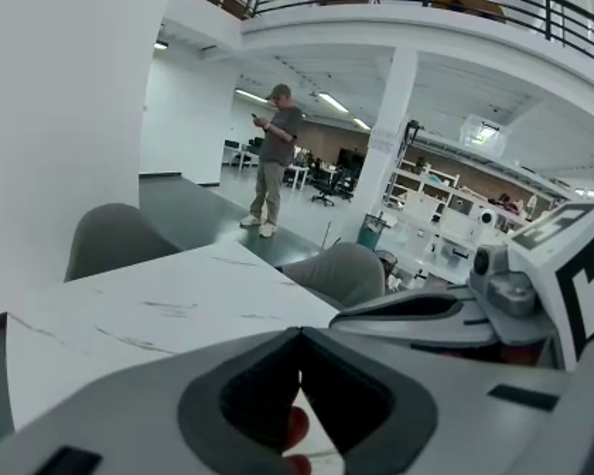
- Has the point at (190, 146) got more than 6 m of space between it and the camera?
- no
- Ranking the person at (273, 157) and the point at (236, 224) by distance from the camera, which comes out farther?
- My answer is the point at (236, 224).
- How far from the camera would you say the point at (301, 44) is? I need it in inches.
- It's about 80.1 in away.
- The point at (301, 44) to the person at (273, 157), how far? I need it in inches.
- Just about 61.8 in.
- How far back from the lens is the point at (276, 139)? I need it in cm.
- It's about 204.6 cm away.
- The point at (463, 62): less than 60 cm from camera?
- no
